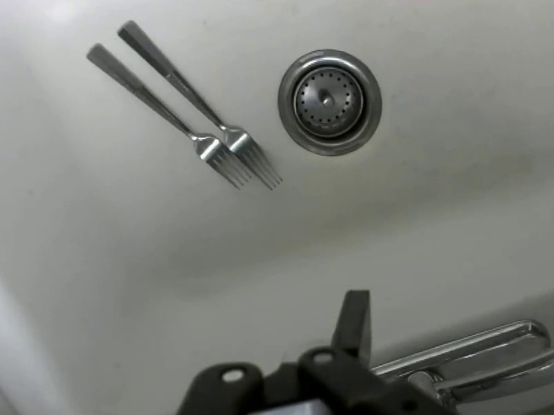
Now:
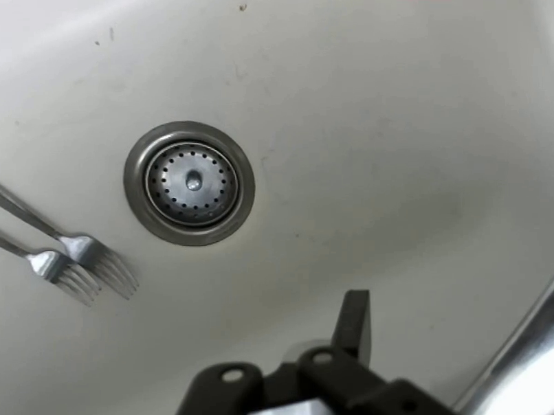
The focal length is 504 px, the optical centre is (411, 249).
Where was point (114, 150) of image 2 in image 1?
[275, 62]
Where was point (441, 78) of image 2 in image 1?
[547, 62]
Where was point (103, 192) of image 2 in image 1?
[262, 96]
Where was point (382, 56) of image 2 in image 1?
[507, 34]
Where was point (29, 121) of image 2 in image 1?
[215, 24]
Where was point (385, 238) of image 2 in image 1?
[470, 179]
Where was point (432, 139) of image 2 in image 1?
[526, 110]
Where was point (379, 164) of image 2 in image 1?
[481, 120]
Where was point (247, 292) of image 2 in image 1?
[356, 200]
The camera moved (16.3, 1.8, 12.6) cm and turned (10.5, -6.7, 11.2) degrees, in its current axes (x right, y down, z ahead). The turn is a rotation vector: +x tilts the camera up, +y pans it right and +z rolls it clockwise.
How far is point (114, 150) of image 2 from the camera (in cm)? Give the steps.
Same point in image 1: (275, 62)
Lens distortion: small
With the camera's turn undone = (275, 62) rotated by (-10.5, 6.7, -11.2) degrees = (318, 186)
Disparity in x = 318 - 114 = 204 px
Pixels from centre = 318 - 411 = -93 px
Depth = (focal length * move right - pixels from centre * move ahead) / disparity = (504 * 16.3 - (-93) * 12.6) / 204 = (8215.2 - (-1171.8)) / 204 = 9387 / 204 = 46.0 cm
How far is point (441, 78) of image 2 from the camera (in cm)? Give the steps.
Same point in image 1: (547, 62)
Lens distortion: small
With the camera's turn undone = (547, 62) rotated by (-10.5, 6.7, -11.2) degrees = (573, 129)
Disparity in x = 573 - 441 = 132 px
Pixels from centre = 573 - 411 = 162 px
Depth = (focal length * move right - pixels from centre * move ahead) / disparity = (504 * 16.3 - 162 * 12.6) / 132 = (8215.2 - 2041.2) / 132 = 6174 / 132 = 46.8 cm
